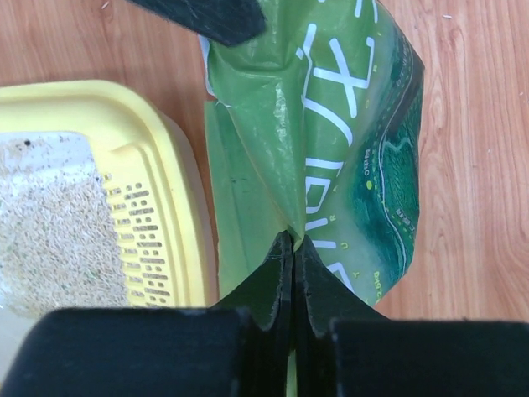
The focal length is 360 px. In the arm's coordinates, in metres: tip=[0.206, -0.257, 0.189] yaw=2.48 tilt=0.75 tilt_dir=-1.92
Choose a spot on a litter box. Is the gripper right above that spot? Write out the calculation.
Litter box: pixel (124, 141)
Going straight down, the gripper lands at: (351, 184)
Error right in the image ≈ -0.144 m
Error up in the image ≈ 0.037 m
Image right, in the arm's axes = (cos(yaw), sin(yaw)) = (cos(2.48), sin(2.48)) = (-0.789, 0.614)
Image up, in the arm's axes = (-sin(yaw), cos(yaw)) = (-0.614, -0.789)
Move = error right * image right + error up * image up = -0.144 * (-0.789, 0.614) + 0.037 * (-0.614, -0.789) = (0.091, -0.118) m
New position = tip + move = (0.206, -0.257) + (0.091, -0.118) = (0.297, -0.375) m
Distance to move = sqrt(0.091^2 + (-0.118)^2) = 0.149 m
Lined up (within 0.02 m)? 0.149 >= 0.02, so no
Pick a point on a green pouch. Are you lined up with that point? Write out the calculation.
Green pouch: pixel (312, 119)
Going straight down, the gripper lands at: (351, 184)
Error right in the image ≈ 0.009 m (measured in the arm's xy plane; from this camera angle, the point appears left of the landing spot)
Error up in the image ≈ 0.049 m
Image right, in the arm's axes = (cos(yaw), sin(yaw)) = (cos(2.48), sin(2.48)) = (-0.789, 0.614)
Image up, in the arm's axes = (-sin(yaw), cos(yaw)) = (-0.614, -0.789)
Move = error right * image right + error up * image up = 0.009 * (-0.789, 0.614) + 0.049 * (-0.614, -0.789) = (-0.037, -0.033) m
New position = tip + move = (0.206, -0.257) + (-0.037, -0.033) = (0.169, -0.290) m
Distance to move = sqrt((-0.037)^2 + (-0.033)^2) = 0.050 m
Lined up (within 0.02 m)? 0.050 >= 0.02, so no
